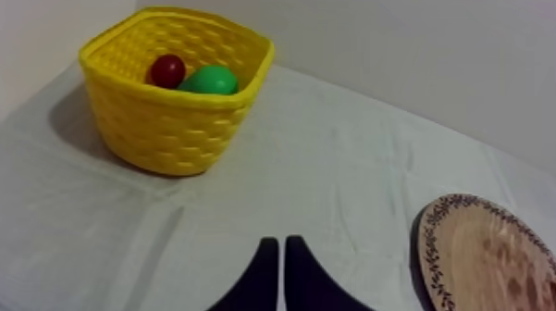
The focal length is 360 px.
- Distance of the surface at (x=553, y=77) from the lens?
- 56cm
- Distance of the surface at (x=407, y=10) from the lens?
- 55cm
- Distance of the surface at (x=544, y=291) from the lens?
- 36cm
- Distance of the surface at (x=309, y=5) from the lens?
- 57cm
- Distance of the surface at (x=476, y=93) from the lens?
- 61cm
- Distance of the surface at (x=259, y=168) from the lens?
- 41cm
